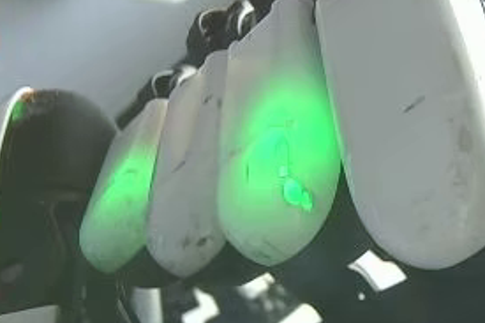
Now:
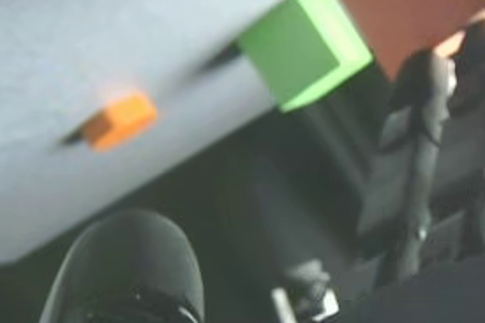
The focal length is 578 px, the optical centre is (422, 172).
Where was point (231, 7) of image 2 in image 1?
out of view
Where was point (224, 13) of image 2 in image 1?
out of view
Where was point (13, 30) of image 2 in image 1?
out of view
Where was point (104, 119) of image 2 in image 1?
out of view
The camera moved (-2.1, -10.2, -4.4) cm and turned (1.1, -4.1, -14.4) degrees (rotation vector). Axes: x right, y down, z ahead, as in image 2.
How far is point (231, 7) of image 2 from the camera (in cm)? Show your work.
Match in image 1: out of view, so can't triangulate
Estimated depth ≈ 37.1 cm
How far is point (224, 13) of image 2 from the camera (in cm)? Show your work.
Match in image 1: out of view, so can't triangulate
Estimated depth ≈ 37.5 cm
